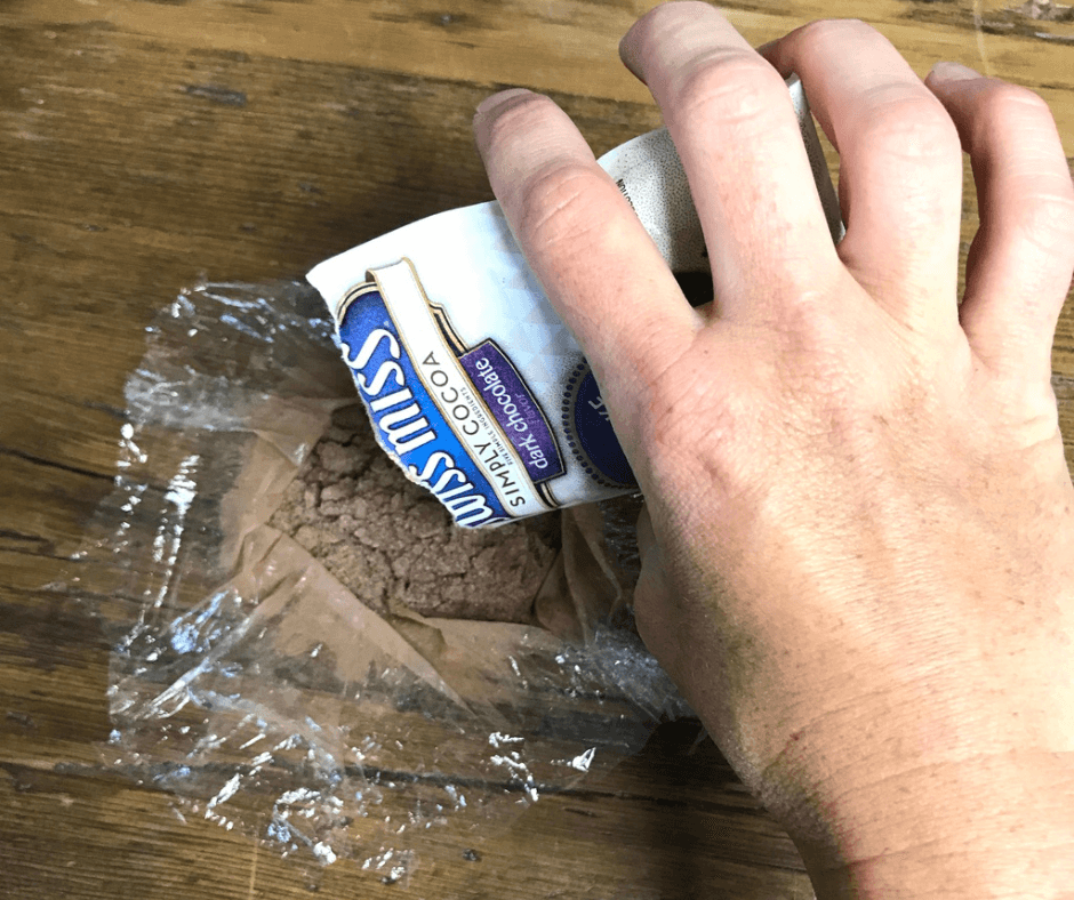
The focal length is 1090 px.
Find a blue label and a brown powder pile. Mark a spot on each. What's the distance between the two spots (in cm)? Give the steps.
Blue label: pixel (410, 412), depth ≈ 24.7 cm
Brown powder pile: pixel (409, 535), depth ≈ 28.1 cm
Difference across the image ≈ 3.1 cm
Depth difference = 28.1 - 24.7 = 3.4 cm
Total distance = √(difference across the image² + depth difference²) = √(3.1² + 3.4²) = 4.6 cm
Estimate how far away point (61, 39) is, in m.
0.286
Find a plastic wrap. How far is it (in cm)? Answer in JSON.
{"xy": [313, 649], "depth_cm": 27.9}
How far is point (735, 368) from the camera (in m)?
0.208
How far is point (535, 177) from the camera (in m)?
0.218
